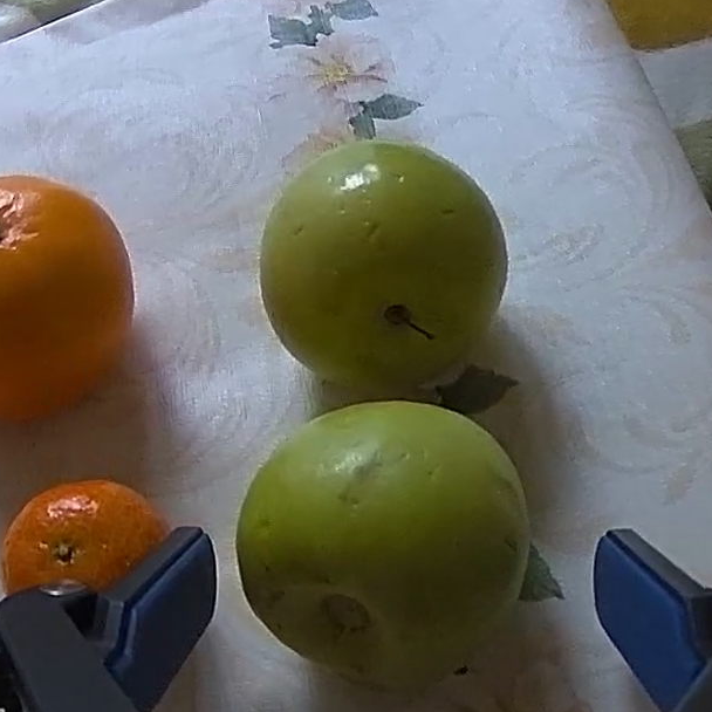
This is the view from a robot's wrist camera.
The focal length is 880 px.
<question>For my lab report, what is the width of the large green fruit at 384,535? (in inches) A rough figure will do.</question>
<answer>Approximately 2 inches.</answer>
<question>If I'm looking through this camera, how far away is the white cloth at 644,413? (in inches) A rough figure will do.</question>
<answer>Around 7 inches.</answer>
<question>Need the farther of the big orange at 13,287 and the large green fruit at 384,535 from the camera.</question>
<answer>Probably the big orange.</answer>
